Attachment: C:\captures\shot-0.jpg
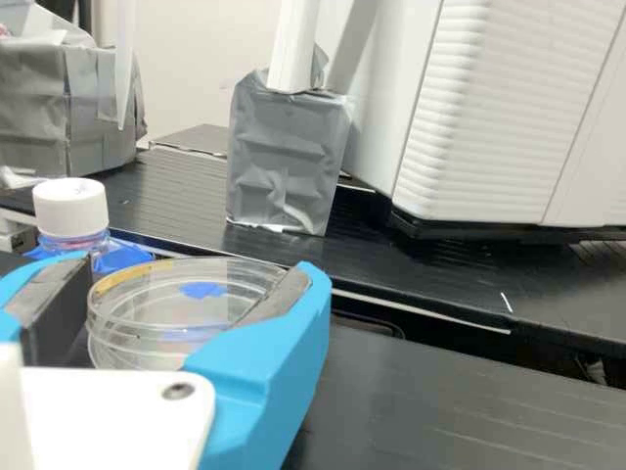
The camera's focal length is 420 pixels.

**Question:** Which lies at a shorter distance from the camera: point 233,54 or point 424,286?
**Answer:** Point 424,286

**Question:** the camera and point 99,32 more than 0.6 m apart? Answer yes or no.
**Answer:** Yes

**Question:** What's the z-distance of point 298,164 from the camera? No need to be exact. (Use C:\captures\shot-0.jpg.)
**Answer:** 0.35 m

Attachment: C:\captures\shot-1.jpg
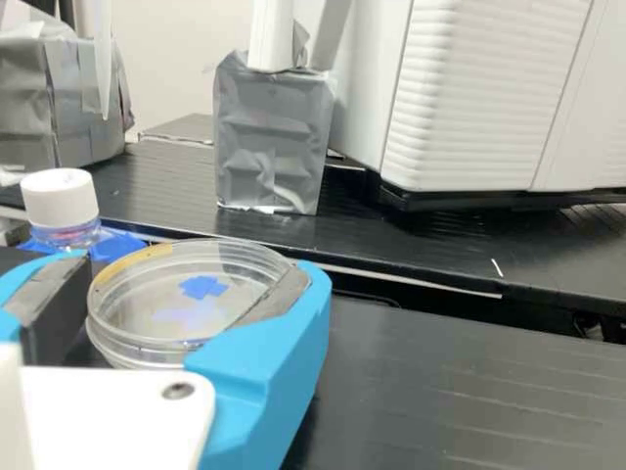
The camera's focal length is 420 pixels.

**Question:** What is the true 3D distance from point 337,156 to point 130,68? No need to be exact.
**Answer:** 1.01 m

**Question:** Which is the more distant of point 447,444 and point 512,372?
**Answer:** Point 512,372

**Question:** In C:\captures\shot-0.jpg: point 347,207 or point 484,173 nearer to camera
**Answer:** Point 484,173

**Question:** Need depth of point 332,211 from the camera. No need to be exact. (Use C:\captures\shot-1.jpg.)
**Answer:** 0.39 m

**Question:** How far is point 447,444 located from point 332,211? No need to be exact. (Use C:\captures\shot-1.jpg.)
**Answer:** 0.26 m

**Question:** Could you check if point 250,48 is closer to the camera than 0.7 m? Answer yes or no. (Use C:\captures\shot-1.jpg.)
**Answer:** Yes

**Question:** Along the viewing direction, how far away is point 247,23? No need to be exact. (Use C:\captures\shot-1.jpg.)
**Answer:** 1.17 m

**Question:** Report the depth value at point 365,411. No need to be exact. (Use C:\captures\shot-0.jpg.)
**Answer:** 0.17 m

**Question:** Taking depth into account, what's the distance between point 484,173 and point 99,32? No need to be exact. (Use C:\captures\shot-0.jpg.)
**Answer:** 1.38 m

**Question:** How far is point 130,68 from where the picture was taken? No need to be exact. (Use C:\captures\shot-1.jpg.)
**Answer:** 1.26 m

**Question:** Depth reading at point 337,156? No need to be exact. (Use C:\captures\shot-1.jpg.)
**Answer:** 0.53 m

